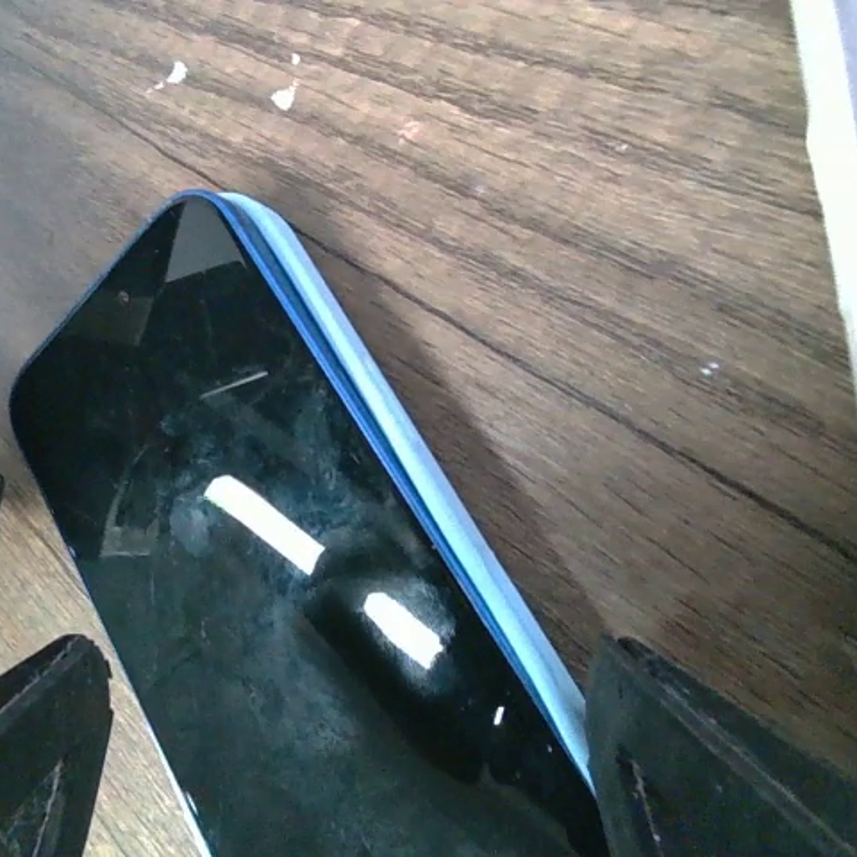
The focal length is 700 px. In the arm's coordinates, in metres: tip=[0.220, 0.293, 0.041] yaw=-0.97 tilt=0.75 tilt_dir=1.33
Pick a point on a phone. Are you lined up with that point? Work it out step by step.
Phone: at (352, 688)
Spot straight below the gripper: (390, 661)
Error right in the picture ≈ -0.007 m
Error up in the picture ≈ -0.005 m
Picture right, in the arm's axes = (cos(yaw), sin(yaw)) = (cos(-0.97), sin(-0.97)) = (0.565, -0.825)
Picture up, in the arm's axes = (-sin(yaw), cos(yaw)) = (0.825, 0.565)
Move = error right × picture right + error up × picture up = -0.007 × (0.565, -0.825) + (-0.005) × (0.825, 0.565) = (-0.008, 0.003) m
New position = tip + move = (0.220, 0.293) + (-0.008, 0.003) = (0.212, 0.296) m
Length of the move = √((-0.008)² + 0.003²) = 0.009 m
Lined up (within 0.02 m)? 0.009 < 0.02, so yes
